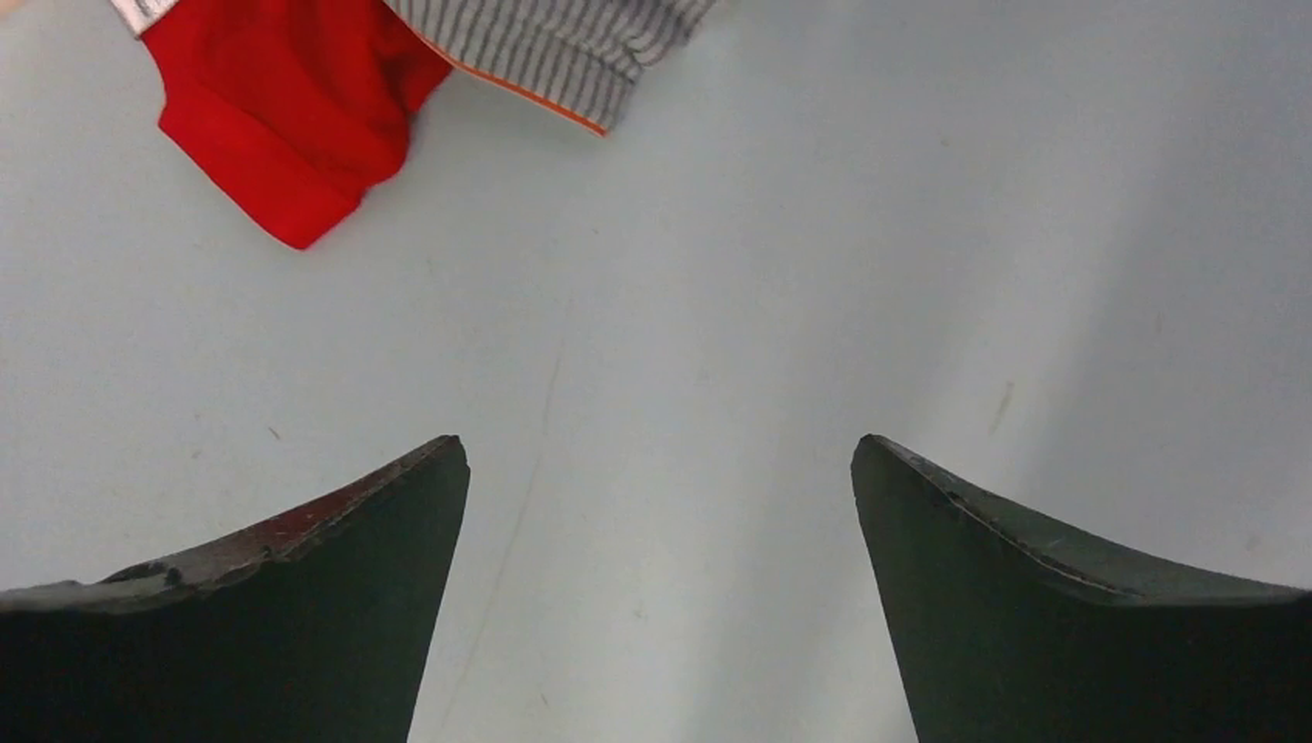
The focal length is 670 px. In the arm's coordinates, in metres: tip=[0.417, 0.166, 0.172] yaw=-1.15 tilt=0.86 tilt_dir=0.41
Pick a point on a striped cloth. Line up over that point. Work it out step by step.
Striped cloth: pixel (562, 50)
Where the gripper would land: (656, 405)
Offset right in the image ≈ -0.038 m
Offset up in the image ≈ 0.147 m
Image right, in the arm's axes = (cos(yaw), sin(yaw)) = (cos(-1.15), sin(-1.15)) = (0.408, -0.913)
Image up, in the arm's axes = (-sin(yaw), cos(yaw)) = (0.913, 0.408)
Move = offset right × image right + offset up × image up = -0.038 × (0.408, -0.913) + 0.147 × (0.913, 0.408) = (0.119, 0.095) m
Goal = tip + move = (0.417, 0.166) + (0.119, 0.095) = (0.536, 0.261) m
Distance to move = √(0.119² + 0.095²) = 0.152 m
Already lined up (within 0.02 m)? 0.152 ≥ 0.02, so no
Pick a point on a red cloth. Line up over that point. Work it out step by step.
Red cloth: pixel (302, 78)
Where the gripper would land: (656, 405)
Offset right in the image ≈ -0.138 m
Offset up in the image ≈ 0.132 m
Image right, in the arm's axes = (cos(yaw), sin(yaw)) = (cos(-1.15), sin(-1.15)) = (0.408, -0.913)
Image up, in the arm's axes = (-sin(yaw), cos(yaw)) = (0.913, 0.408)
Move = offset right × image right + offset up × image up = -0.138 × (0.408, -0.913) + 0.132 × (0.913, 0.408) = (0.064, 0.180) m
Goal = tip + move = (0.417, 0.166) + (0.064, 0.180) = (0.481, 0.346) m
Distance to move = √(0.064² + 0.180²) = 0.191 m
Already lined up (within 0.02 m)? 0.191 ≥ 0.02, so no
